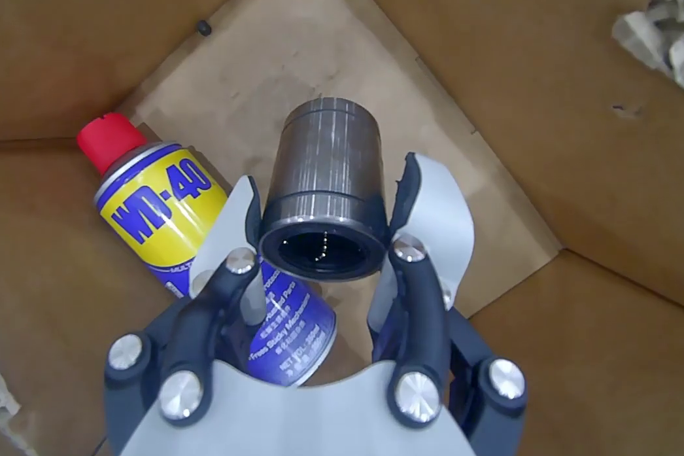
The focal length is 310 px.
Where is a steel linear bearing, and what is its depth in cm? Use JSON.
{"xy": [328, 142], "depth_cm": 11.6}
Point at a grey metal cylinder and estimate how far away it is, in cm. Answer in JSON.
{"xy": [328, 187], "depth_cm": 10.4}
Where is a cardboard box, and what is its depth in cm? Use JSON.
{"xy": [460, 10], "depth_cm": 13.9}
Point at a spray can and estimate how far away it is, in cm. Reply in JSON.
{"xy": [155, 193], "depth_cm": 16.7}
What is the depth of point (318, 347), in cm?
17.8
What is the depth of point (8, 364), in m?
0.103
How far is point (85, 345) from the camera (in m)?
0.131
